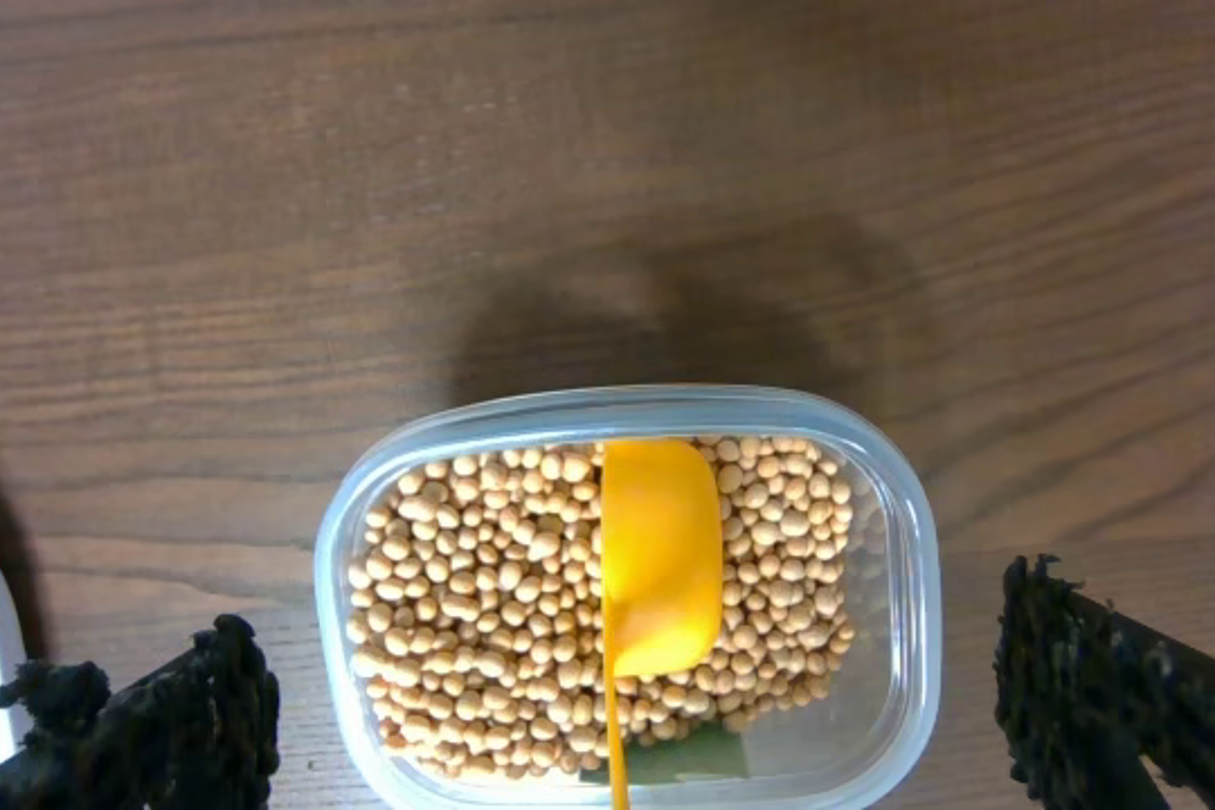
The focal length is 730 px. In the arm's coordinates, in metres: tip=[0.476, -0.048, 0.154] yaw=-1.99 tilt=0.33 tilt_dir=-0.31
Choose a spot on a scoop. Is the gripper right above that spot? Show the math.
Scoop: pixel (662, 565)
Where the gripper would land: (622, 494)
Error right in the picture ≈ 0.011 m
Error up in the picture ≈ -0.019 m
Picture right, in the arm's axes = (cos(yaw), sin(yaw)) = (cos(-1.99), sin(-1.99)) = (-0.407, -0.913)
Picture up, in the arm's axes = (-sin(yaw), cos(yaw)) = (0.913, -0.407)
Move = error right × picture right + error up × picture up = 0.011 × (-0.407, -0.913) + (-0.019) × (0.913, -0.407) = (-0.022, -0.002) m
New position = tip + move = (0.476, -0.048) + (-0.022, -0.002) = (0.454, -0.050) m
Distance to move = √((-0.022)² + (-0.002)²) = 0.022 m
Lined up (within 0.02 m)? 0.022 ≥ 0.02, so no
